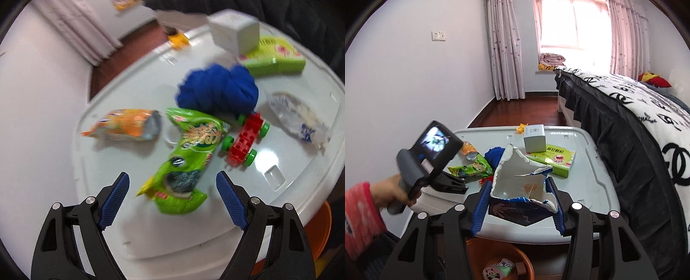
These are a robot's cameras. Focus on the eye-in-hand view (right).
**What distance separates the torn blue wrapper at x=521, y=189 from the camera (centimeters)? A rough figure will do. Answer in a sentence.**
The z-distance from the camera to the torn blue wrapper at x=521, y=189 is 12 cm.

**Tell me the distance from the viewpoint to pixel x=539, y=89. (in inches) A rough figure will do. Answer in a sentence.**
Pixel x=539, y=89 has a depth from the camera of 80 in.

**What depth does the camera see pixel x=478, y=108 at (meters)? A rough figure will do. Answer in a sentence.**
The range from the camera to pixel x=478, y=108 is 1.47 m.

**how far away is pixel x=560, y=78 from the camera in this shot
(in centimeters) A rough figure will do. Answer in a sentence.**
The distance from the camera to pixel x=560, y=78 is 106 cm.

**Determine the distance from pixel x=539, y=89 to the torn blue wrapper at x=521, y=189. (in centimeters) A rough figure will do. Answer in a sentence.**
The 3D distance between pixel x=539, y=89 and the torn blue wrapper at x=521, y=189 comes to 221 cm.

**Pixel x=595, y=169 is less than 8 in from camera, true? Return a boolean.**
false

